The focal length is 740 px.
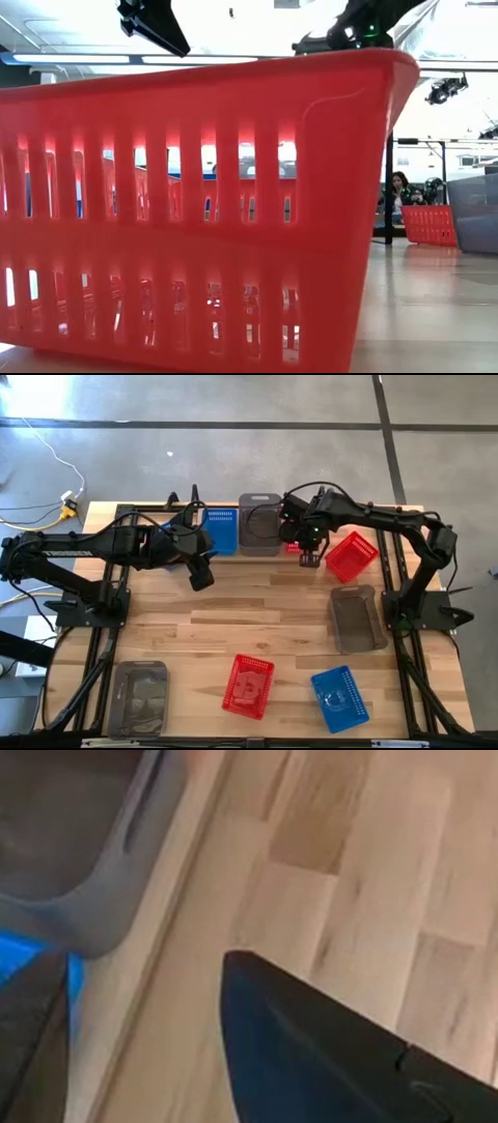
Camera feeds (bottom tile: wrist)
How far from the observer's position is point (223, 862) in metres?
0.408

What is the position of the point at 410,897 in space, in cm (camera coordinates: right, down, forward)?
(7.8, -2.1, 39.5)

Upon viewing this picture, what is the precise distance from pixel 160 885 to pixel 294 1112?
0.921 feet

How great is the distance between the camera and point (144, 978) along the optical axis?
34.6 centimetres

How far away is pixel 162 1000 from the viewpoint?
1.253ft

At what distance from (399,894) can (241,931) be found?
0.081m

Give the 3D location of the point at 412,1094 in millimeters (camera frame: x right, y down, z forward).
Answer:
(14, 14, 70)

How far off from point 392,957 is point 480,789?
4.19 inches

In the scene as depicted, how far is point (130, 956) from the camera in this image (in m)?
0.344

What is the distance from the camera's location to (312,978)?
0.382 meters

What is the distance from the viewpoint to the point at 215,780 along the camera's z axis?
0.377 metres

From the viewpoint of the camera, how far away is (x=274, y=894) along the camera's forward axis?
40.0 cm

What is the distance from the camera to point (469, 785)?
41.6 centimetres

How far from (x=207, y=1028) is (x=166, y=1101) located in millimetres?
40

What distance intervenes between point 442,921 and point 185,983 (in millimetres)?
130

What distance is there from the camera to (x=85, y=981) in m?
0.338

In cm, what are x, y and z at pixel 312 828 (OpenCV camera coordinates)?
(3.3, -5.9, 41.3)
